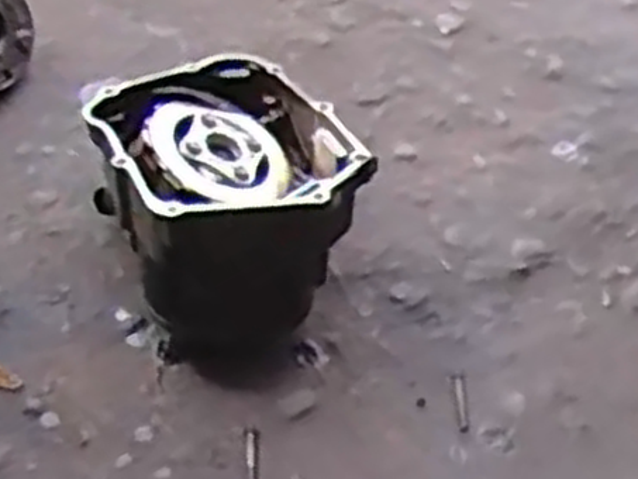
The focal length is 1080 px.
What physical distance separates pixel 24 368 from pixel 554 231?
42.6cm

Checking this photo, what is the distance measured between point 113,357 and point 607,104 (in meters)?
0.486

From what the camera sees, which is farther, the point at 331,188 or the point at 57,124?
the point at 57,124

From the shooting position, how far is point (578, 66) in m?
0.993

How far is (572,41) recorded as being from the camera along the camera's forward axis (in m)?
1.007

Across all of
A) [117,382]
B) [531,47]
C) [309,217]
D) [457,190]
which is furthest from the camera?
[531,47]

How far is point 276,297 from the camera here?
745 millimetres

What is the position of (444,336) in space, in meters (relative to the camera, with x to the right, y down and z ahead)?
(0.093, 0.072, 0.822)

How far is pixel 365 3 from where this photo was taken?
1038 mm

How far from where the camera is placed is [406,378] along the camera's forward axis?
79.9 cm

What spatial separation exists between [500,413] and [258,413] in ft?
0.560

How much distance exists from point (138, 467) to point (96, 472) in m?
0.029

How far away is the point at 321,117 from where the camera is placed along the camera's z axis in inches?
31.52

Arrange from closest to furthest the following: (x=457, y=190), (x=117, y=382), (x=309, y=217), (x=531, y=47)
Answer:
(x=309, y=217)
(x=117, y=382)
(x=457, y=190)
(x=531, y=47)

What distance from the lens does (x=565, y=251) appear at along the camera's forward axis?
2.869ft

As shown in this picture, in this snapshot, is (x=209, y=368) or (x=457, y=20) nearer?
(x=209, y=368)

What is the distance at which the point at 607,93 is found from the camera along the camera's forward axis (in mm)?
979

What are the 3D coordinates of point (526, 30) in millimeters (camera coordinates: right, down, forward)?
(190, -193, 1013)

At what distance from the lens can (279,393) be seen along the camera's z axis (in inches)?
30.93

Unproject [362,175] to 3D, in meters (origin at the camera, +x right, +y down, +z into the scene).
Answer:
(0.029, -0.043, 0.732)

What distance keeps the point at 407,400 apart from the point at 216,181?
0.208 m

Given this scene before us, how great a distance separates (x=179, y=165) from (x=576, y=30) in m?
0.443

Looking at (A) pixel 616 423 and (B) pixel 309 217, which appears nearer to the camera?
(B) pixel 309 217
